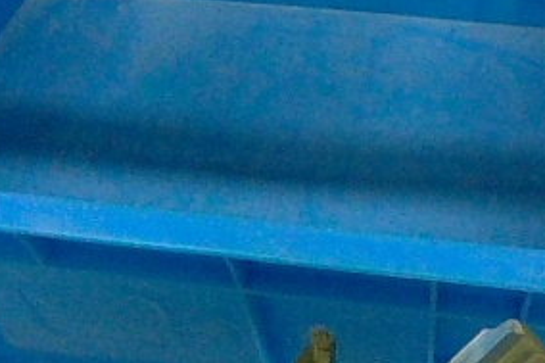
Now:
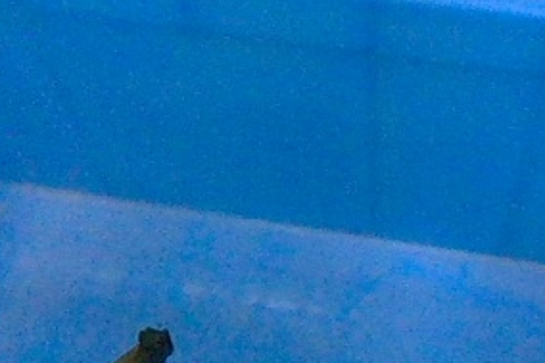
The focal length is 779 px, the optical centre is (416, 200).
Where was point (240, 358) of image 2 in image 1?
[300, 83]
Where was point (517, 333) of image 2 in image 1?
[489, 63]
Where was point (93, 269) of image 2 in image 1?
[192, 39]
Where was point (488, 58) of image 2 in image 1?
out of view
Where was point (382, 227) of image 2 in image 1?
[393, 2]
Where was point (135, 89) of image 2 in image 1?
out of view
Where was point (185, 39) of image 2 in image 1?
out of view
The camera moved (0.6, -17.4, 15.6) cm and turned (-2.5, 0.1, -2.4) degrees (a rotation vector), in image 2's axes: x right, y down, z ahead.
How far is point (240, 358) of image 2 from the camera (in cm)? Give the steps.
Same point in image 1: (300, 83)
Lens distortion: small
Corrected for the turn = (300, 83) rotated by (2.5, -0.1, 2.4) degrees = (303, 43)
Disparity in y = 43 - 358 = -315 px
Pixels from centre = 43 - 200 = -157 px
Depth = (focal length × move down - pixels from centre × move ahead) / disparity = (779 × (-17.4) - (-157) × 15.6) / (-315) = (-13554.6 - (-2449.2)) / (-315) = -11105.4 / (-315) = 35.3 cm
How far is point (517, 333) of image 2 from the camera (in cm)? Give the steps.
Same point in image 1: (489, 63)
Lens distortion: small
Corrected for the turn = (489, 63) rotated by (2.5, -0.1, 2.4) degrees = (495, 31)
Disparity in y = 31 - 333 = -302 px
Pixels from centre = 31 - 200 = -169 px
Depth = (focal length × move down - pixels from centre × move ahead) / disparity = (779 × (-17.4) - (-169) × 15.6) / (-302) = (-13554.6 - (-2636.4)) / (-302) = -10918.2 / (-302) = 36.2 cm
